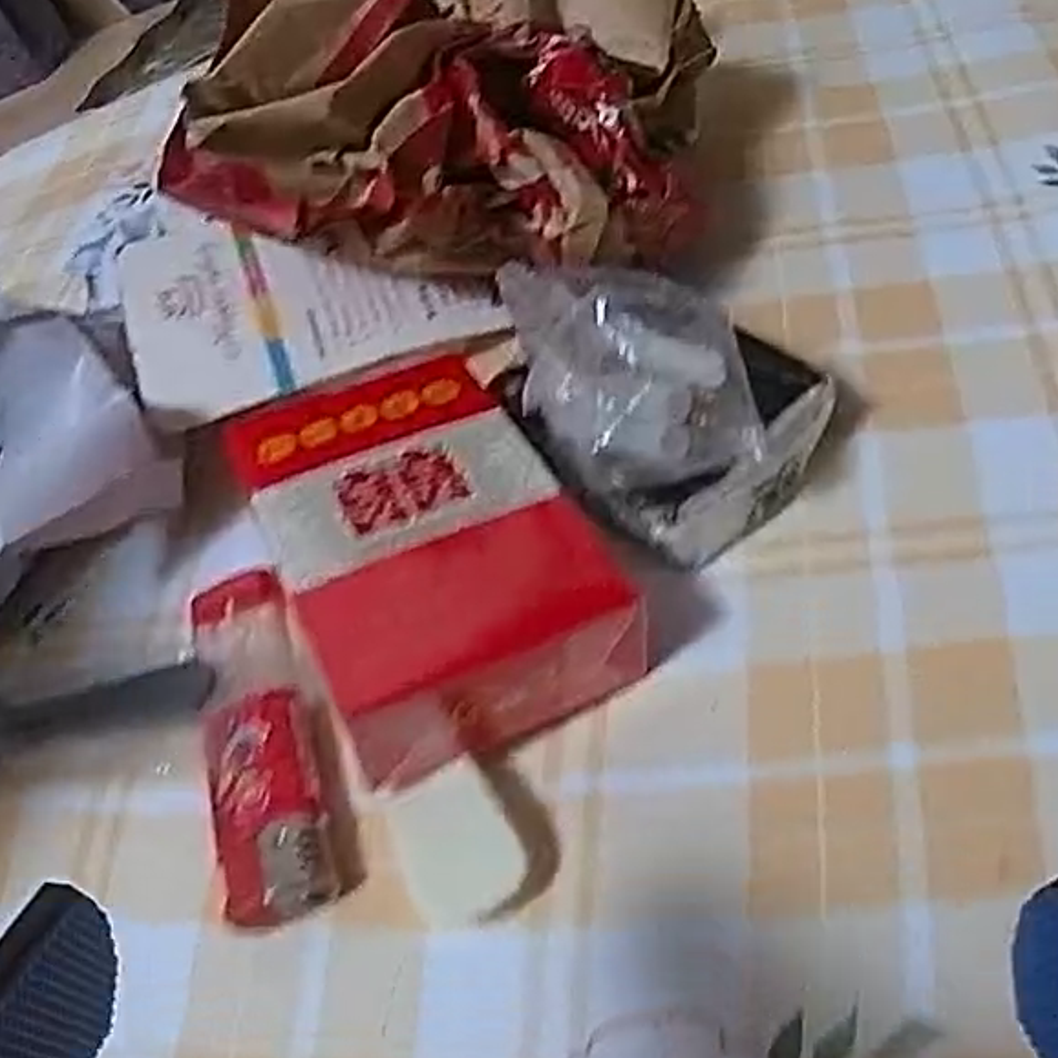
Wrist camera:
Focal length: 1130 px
(1) To pick up the red box, how wide is it across (inches)?
Solution: 2.2 inches or so.
(2) Do you think the red lighter or the black plastic fork is closer to the camera?
Solution: Closer: the red lighter
(3) Report the depth value at the red box. Give it in inches.
Solution: Its depth is about 8.1 inches.
(4) camera to the crumpled bag distance pls
Give it in inches.
Solution: The crumpled bag sits about 9.3 inches away.
